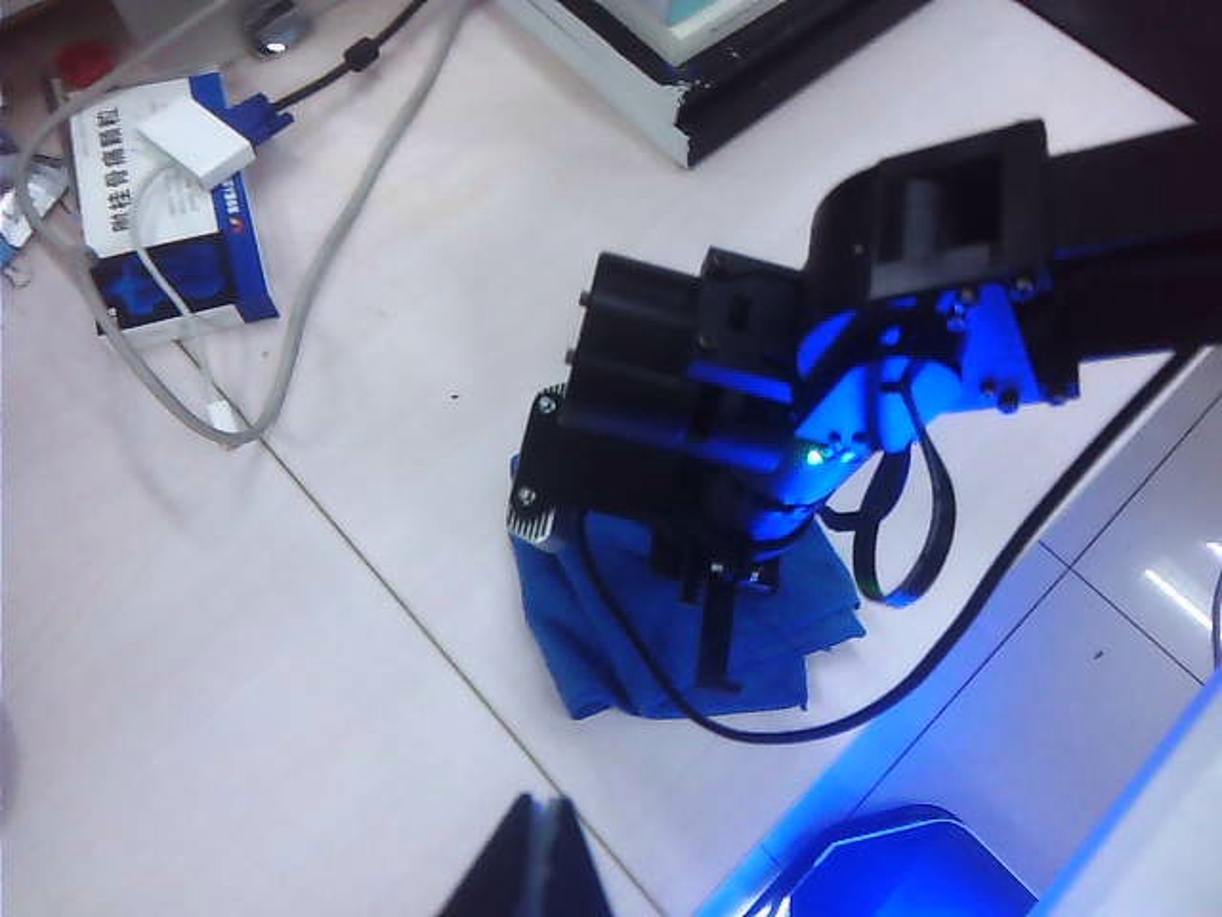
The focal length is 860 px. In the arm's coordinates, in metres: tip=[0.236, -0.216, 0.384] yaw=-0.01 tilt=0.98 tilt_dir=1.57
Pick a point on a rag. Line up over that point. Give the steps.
Rag: pixel (631, 652)
Where the gripper would land: (614, 885)
Gap right in the picture ≈ 0.007 m
Gap up in the picture ≈ 0.103 m
Picture right, in the arm's axes = (cos(yaw), sin(yaw)) = (cos(-0.01), sin(-0.01)) = (1.000, -0.010)
Picture up, in the arm's axes = (-sin(yaw), cos(yaw)) = (0.010, 1.000)
Move = gap right × picture right + gap up × picture up = 0.007 × (1.000, -0.010) + 0.103 × (0.010, 1.000) = (0.008, 0.103) m
New position = tip + move = (0.236, -0.216) + (0.008, 0.103) = (0.244, -0.113) m
Length of the move = √(0.008² + 0.103²) = 0.103 m
Lined up before moving (within 0.02 m)? 0.103 ≥ 0.02, so no
